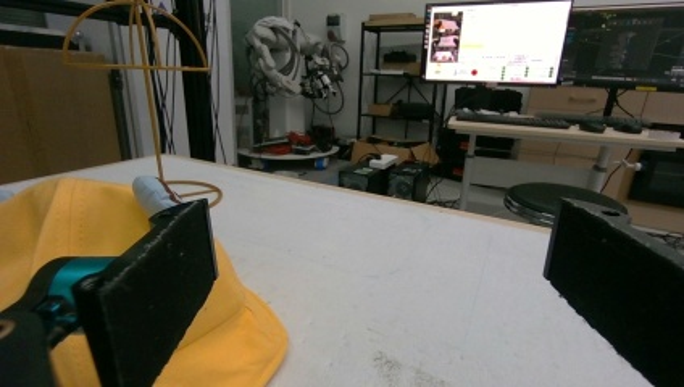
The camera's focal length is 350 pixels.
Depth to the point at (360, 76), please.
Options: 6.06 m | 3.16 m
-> 3.16 m
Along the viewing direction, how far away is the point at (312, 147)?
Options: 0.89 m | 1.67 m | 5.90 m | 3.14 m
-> 3.14 m
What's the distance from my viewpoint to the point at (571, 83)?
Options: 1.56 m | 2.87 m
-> 1.56 m
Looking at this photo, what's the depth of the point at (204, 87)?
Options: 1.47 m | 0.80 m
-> 1.47 m
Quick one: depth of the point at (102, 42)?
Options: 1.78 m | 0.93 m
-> 1.78 m
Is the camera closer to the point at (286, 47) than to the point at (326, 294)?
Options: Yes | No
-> No
